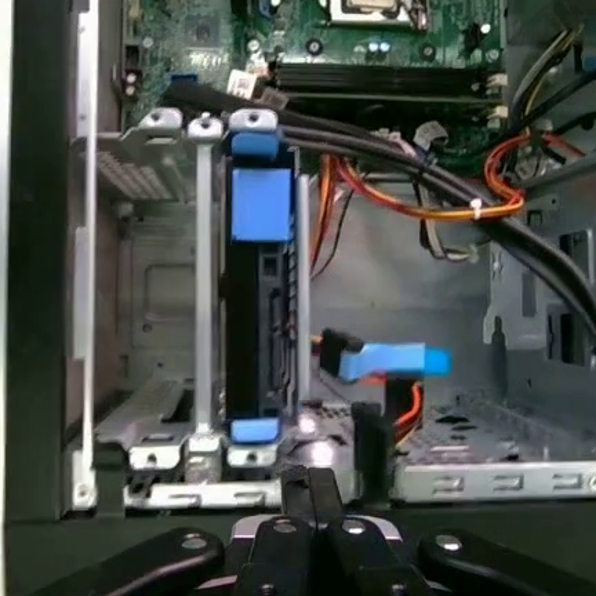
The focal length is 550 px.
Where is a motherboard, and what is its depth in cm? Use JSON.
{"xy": [369, 32], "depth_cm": 35.1}
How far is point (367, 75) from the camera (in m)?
0.34
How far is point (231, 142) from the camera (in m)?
0.20
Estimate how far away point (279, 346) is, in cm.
20.5
